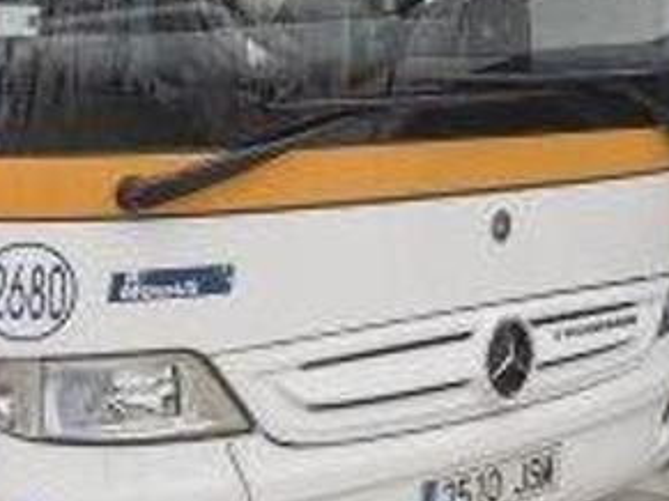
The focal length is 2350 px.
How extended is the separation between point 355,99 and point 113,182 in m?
0.58

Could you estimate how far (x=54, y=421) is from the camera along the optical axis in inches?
184

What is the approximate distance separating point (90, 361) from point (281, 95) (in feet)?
2.16

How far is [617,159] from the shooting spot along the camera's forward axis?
561 cm

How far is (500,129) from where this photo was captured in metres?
5.27

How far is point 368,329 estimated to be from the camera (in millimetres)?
5022

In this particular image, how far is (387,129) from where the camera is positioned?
16.4 ft

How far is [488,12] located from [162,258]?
1.05 meters

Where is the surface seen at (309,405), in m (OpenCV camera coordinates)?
(-0.05, 0.32, 4.91)

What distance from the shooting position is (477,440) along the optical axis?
5.21 meters

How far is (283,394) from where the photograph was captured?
4871 millimetres

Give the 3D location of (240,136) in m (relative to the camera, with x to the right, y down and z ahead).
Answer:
(-0.19, -0.23, 4.76)

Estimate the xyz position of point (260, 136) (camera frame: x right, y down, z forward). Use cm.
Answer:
(-15, -23, 477)

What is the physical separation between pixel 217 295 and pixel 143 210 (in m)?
0.25

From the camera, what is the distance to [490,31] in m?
5.28

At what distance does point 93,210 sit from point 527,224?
3.83ft

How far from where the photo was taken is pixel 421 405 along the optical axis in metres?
5.12
